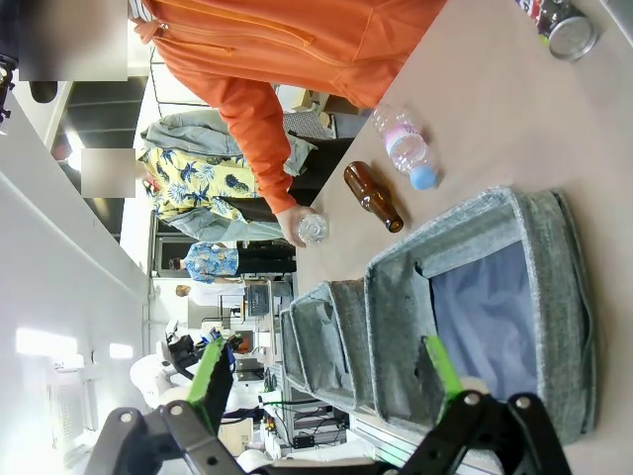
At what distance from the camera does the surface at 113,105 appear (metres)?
4.035 m

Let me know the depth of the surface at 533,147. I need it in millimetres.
291 mm

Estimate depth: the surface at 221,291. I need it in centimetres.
497.4 cm

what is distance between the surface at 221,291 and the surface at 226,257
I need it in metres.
0.505 m

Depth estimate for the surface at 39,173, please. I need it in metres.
2.261 m

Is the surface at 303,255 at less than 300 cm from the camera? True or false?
True

